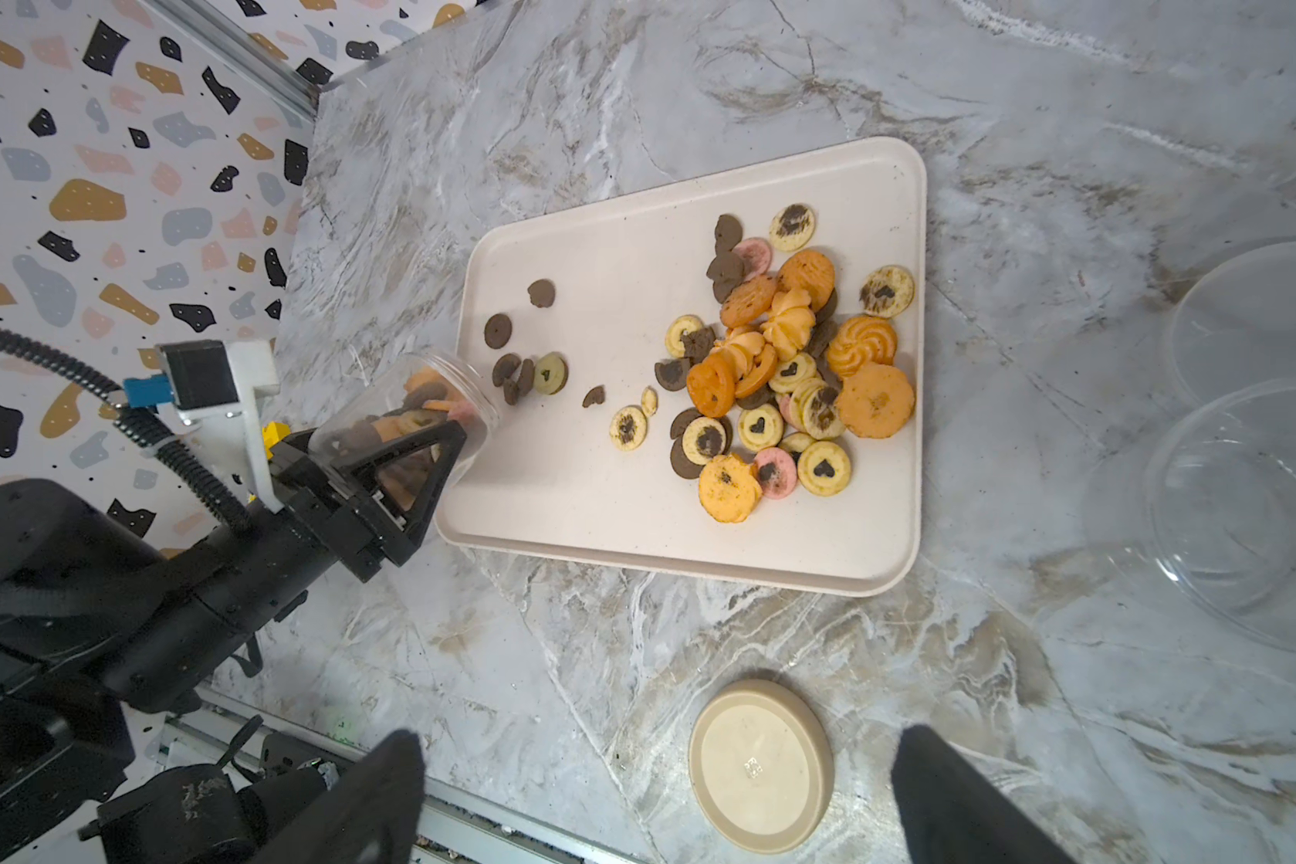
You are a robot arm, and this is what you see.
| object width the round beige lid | 8.2 centimetres |
